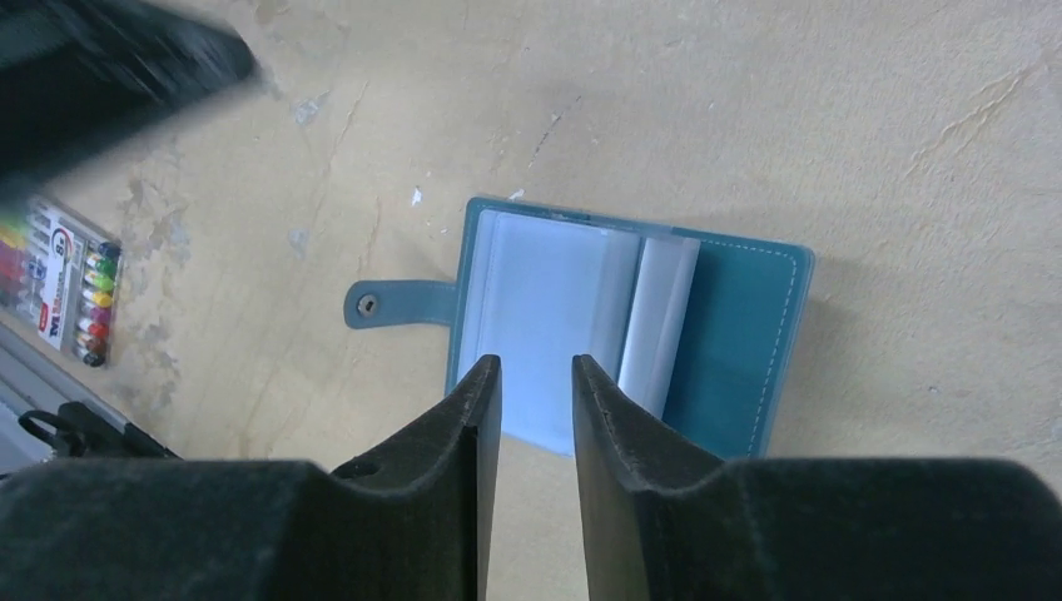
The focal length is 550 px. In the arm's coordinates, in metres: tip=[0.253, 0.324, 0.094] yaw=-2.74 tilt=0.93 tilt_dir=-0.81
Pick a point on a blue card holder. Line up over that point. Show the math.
Blue card holder: at (750, 274)
Going straight down, the gripper lands at: (616, 340)
Offset right in the picture ≈ 0.051 m
Offset up in the picture ≈ 0.025 m
Picture right, in the arm's axes = (cos(yaw), sin(yaw)) = (cos(-2.74), sin(-2.74)) = (-0.920, -0.391)
Picture up, in the arm's axes = (-sin(yaw), cos(yaw)) = (0.391, -0.920)
Move = offset right × picture right + offset up × picture up = 0.051 × (-0.920, -0.391) + 0.025 × (0.391, -0.920) = (-0.037, -0.043) m
New position = tip + move = (0.253, 0.324) + (-0.037, -0.043) = (0.216, 0.281) m
Distance to move = √((-0.037)² + (-0.043)²) = 0.057 m
Already lined up (within 0.02 m)? 0.057 ≥ 0.02, so no
